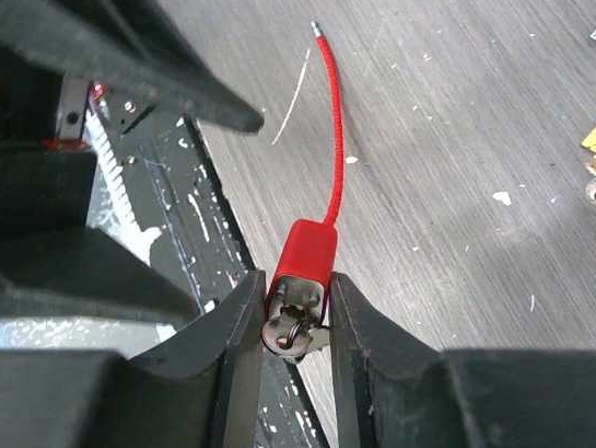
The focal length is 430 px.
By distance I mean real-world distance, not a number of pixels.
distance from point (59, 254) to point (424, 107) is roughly 231 mm
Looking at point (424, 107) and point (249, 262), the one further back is point (249, 262).
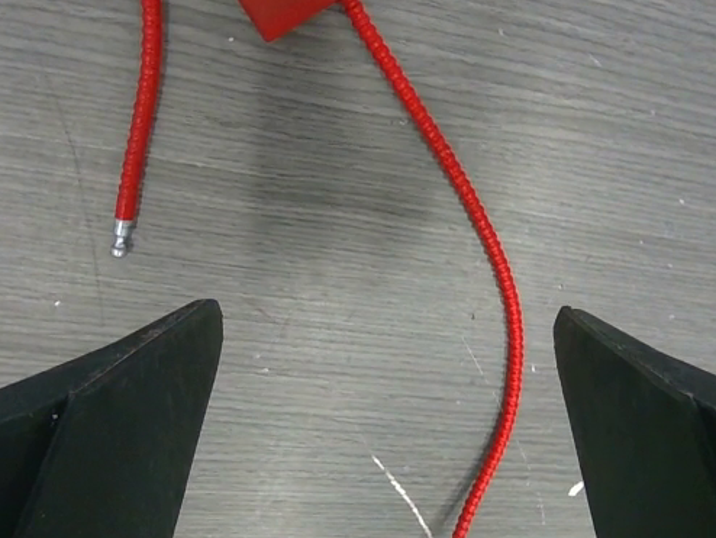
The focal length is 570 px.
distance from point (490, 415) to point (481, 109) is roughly 122 mm
